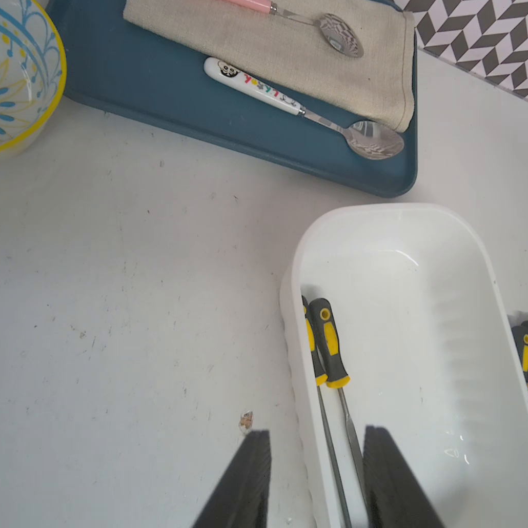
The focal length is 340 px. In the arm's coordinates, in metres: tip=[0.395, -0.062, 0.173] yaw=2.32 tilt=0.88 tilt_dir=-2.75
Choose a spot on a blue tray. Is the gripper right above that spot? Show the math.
Blue tray: at (136, 76)
Spot straight below the gripper: (203, 392)
Error right in the picture ≈ -0.073 m
Error up in the picture ≈ 0.225 m
Picture right, in the arm's axes = (cos(yaw), sin(yaw)) = (cos(2.32), sin(2.32)) = (-0.681, 0.732)
Picture up, in the arm's axes = (-sin(yaw), cos(yaw)) = (-0.732, -0.681)
Move = error right · picture right + error up · picture up = -0.073 · (-0.681, 0.732) + 0.225 · (-0.732, -0.681) = (-0.115, -0.207) m
Target = tip + move = (0.395, -0.062) + (-0.115, -0.207) = (0.280, -0.269) m
Length of the move = √((-0.115)² + (-0.207)²) = 0.237 m
Lined up (within 0.02 m)? 0.237 ≥ 0.02, so no
